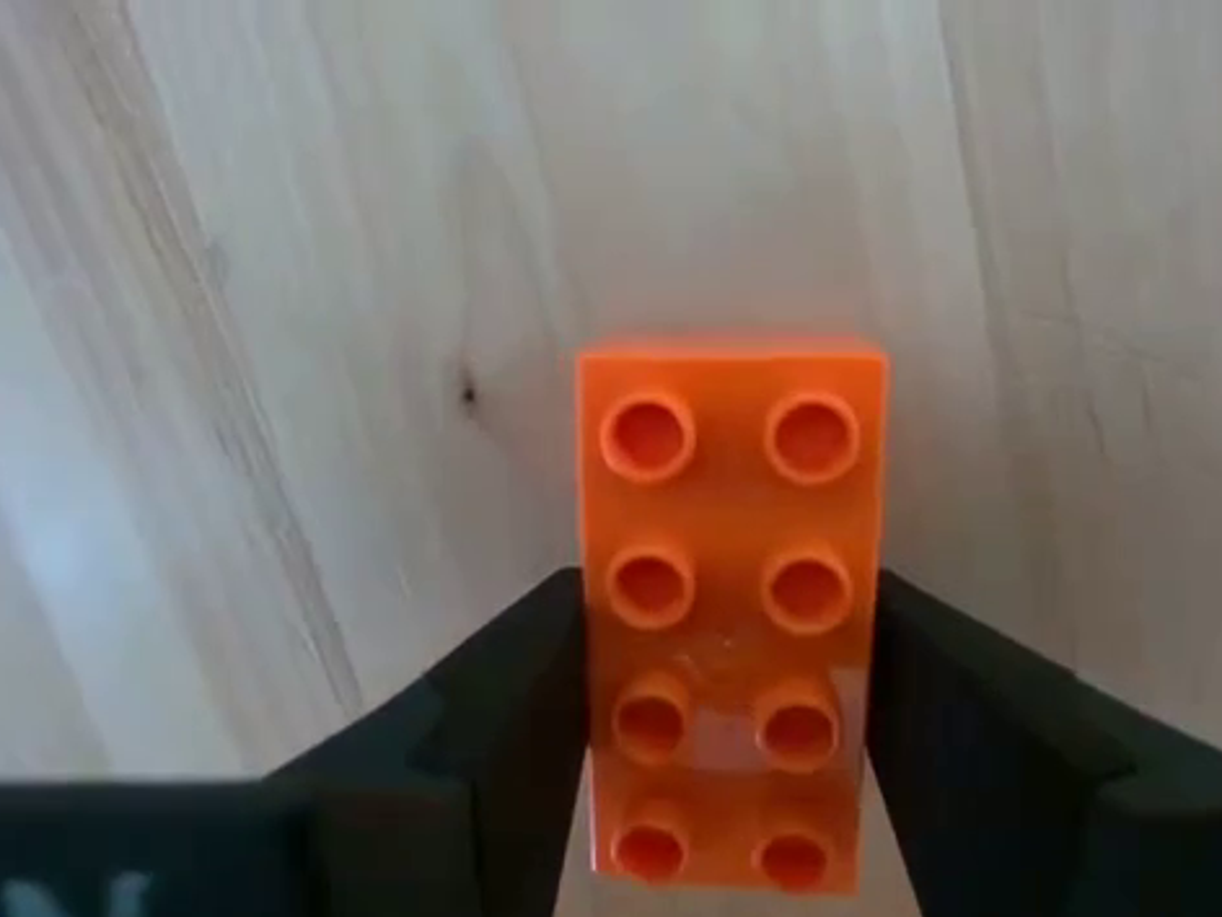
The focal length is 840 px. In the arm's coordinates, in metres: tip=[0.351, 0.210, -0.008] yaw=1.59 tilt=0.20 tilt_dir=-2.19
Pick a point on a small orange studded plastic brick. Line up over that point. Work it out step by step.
Small orange studded plastic brick: pixel (731, 431)
Going straight down, the gripper lands at: (725, 601)
Gap right in the picture ≈ 0.001 m
Gap up in the picture ≈ 0.026 m
Picture right, in the arm's axes = (cos(yaw), sin(yaw)) = (cos(1.59), sin(1.59)) = (-0.019, 1.000)
Picture up, in the arm's axes = (-sin(yaw), cos(yaw)) = (-1.000, -0.019)
Move = gap right × picture right + gap up × picture up = 0.001 × (-0.019, 1.000) + 0.026 × (-1.000, -0.019) = (-0.026, 0.001) m
Goal = tip + move = (0.351, 0.210) + (-0.026, 0.001) = (0.325, 0.211) m
Distance to move = √((-0.026)² + 0.001²) = 0.026 m
Lined up to begin with (within 0.02 m)? 0.026 ≥ 0.02, so no
